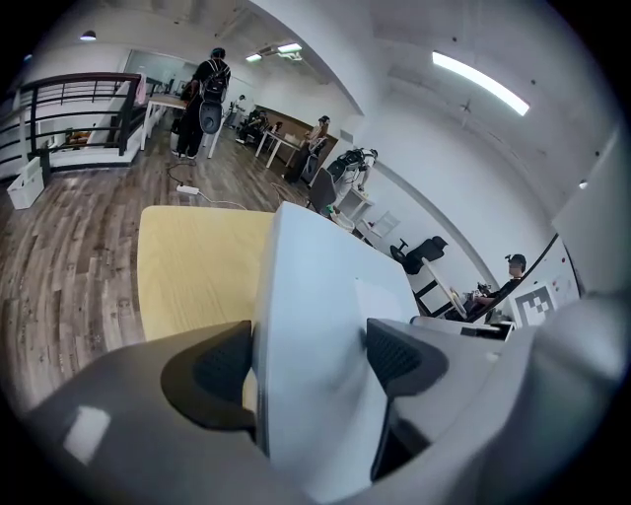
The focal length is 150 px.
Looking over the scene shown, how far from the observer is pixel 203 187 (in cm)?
145.6

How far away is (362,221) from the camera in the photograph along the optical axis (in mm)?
2772

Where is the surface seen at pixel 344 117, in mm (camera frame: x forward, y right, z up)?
(3033, 850, 3404)

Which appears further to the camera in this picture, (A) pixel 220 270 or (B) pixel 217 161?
(B) pixel 217 161

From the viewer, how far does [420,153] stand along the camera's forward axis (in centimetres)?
220.1

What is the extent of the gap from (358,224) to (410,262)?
56.91 inches

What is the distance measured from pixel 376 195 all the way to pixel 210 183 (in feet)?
10.025

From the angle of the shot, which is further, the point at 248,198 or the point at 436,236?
the point at 436,236

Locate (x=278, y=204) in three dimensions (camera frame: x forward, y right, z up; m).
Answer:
(2.185, -0.503, 0.692)

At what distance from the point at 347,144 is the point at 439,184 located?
7.175 feet

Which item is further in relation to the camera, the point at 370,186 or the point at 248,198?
the point at 370,186

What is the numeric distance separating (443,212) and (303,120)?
4533 millimetres

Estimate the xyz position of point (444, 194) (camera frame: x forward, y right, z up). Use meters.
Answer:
(2.116, 2.450, 1.022)

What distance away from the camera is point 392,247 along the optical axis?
254.8cm

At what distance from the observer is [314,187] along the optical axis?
5.467ft

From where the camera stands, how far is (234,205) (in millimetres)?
1562

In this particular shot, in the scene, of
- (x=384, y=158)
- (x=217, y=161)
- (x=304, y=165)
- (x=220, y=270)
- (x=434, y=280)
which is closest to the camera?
(x=220, y=270)

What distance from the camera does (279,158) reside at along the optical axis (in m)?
4.545

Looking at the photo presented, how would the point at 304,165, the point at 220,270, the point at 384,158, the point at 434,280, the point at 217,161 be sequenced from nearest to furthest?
1. the point at 220,270
2. the point at 434,280
3. the point at 217,161
4. the point at 384,158
5. the point at 304,165

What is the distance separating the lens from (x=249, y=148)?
389.8cm

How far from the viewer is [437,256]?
209.3 cm

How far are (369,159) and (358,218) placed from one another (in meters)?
1.347

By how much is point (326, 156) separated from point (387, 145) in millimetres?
1595
